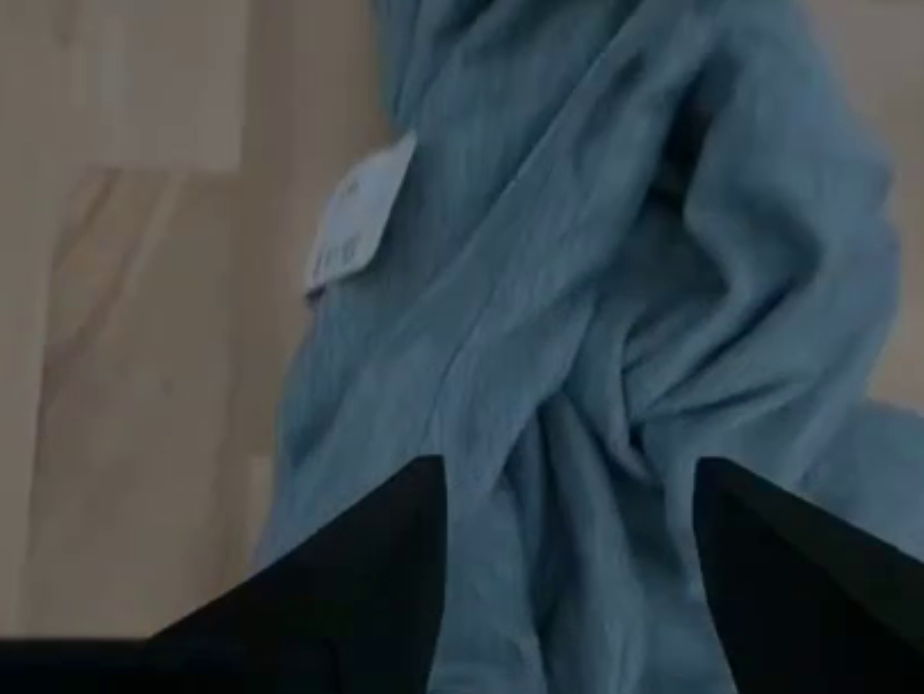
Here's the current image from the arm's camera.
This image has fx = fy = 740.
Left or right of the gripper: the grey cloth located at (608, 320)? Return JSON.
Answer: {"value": "right"}
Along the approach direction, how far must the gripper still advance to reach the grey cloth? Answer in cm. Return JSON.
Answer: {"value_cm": 6.7}
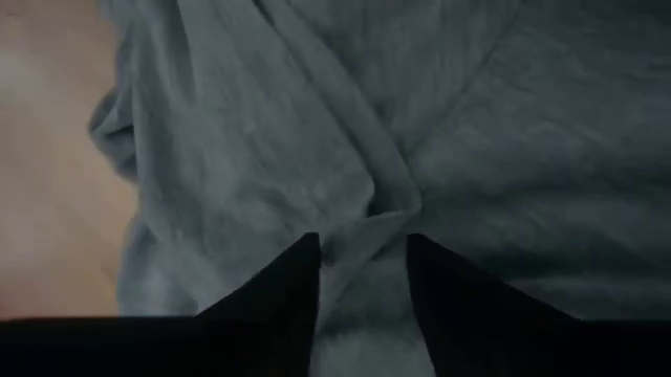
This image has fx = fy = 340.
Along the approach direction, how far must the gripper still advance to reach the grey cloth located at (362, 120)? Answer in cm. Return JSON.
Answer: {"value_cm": 3.3}
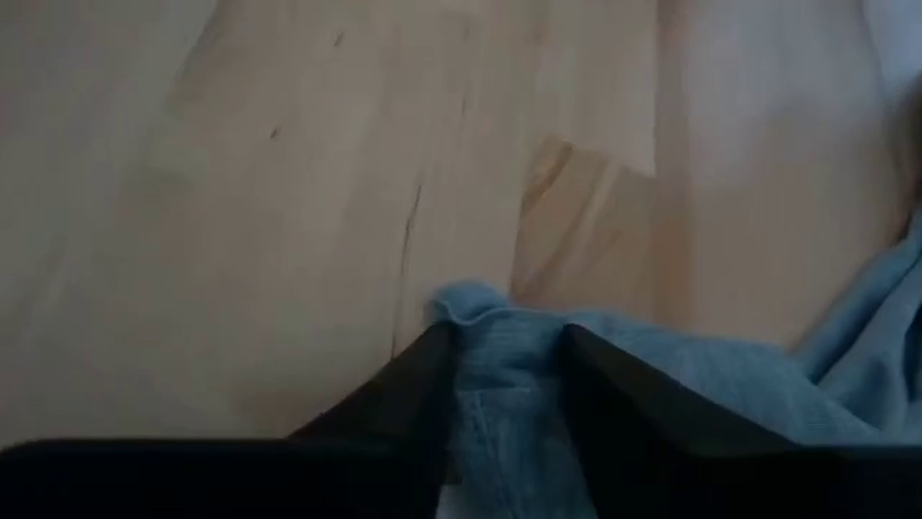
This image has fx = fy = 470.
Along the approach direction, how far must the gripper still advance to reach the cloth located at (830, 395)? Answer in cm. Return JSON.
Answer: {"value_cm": 2.1}
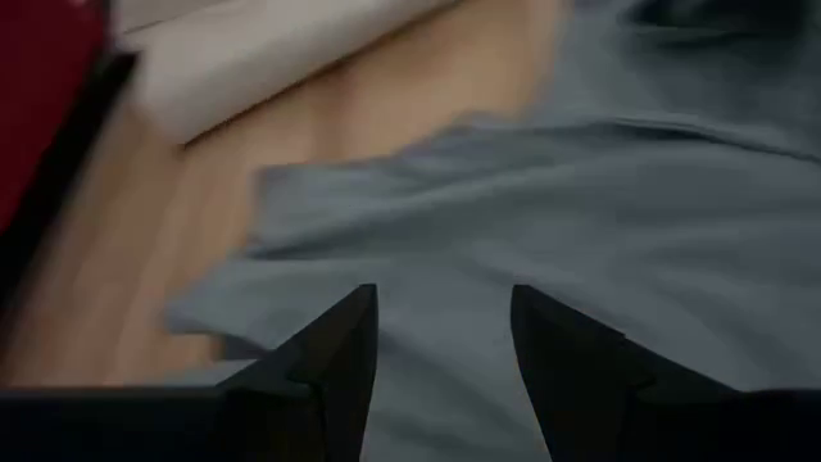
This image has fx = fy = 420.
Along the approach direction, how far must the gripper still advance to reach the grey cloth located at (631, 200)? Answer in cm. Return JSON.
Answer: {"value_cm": 8.9}
